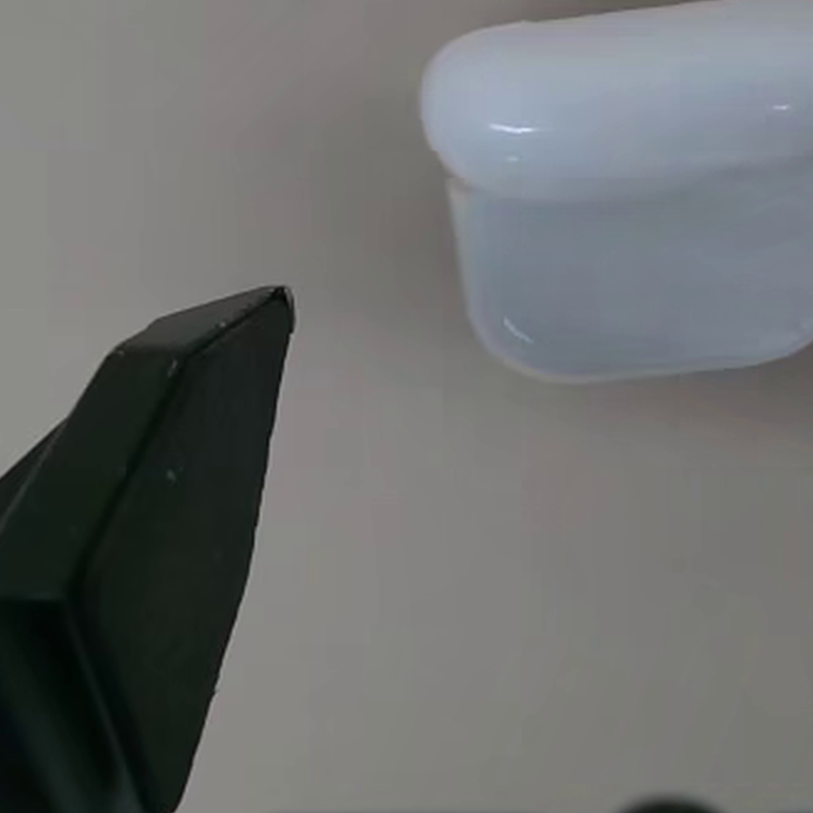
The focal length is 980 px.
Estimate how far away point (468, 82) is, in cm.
10.2
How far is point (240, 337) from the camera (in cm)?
8.6
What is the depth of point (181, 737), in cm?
7.3
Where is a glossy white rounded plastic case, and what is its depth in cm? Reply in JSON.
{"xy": [651, 159], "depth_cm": 10.4}
